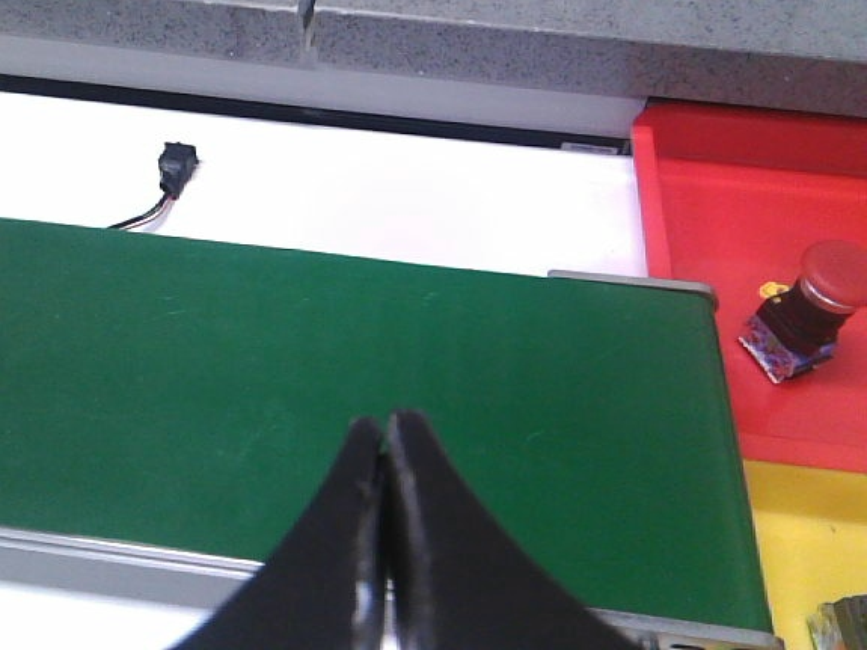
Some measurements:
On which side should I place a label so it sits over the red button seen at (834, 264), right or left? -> right
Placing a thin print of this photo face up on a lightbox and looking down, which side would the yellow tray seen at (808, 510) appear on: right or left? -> right
